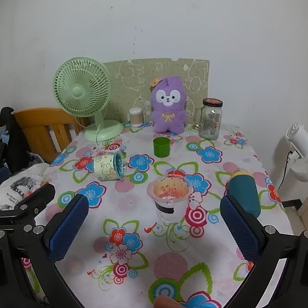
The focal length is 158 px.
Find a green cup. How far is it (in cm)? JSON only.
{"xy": [161, 147], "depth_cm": 46.0}
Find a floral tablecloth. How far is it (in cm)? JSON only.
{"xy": [130, 234], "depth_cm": 27.5}
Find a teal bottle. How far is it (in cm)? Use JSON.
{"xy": [244, 192], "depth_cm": 27.8}
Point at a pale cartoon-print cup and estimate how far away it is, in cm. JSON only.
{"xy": [110, 167], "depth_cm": 36.7}
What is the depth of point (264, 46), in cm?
43.2
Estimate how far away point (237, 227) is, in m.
0.080
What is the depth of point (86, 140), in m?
0.595
